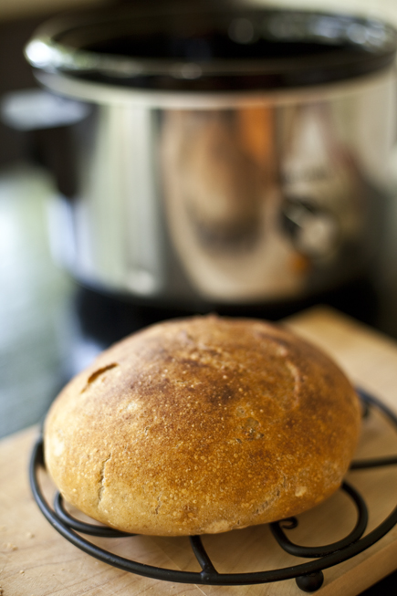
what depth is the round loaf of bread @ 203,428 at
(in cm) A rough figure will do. Around 47 cm
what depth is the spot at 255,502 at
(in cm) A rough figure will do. Around 46 cm
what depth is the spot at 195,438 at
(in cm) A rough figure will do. Around 46 cm
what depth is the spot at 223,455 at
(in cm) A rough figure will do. Around 46 cm
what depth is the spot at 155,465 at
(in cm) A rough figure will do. Around 46 cm
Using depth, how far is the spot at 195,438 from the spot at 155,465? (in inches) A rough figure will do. Around 1 in
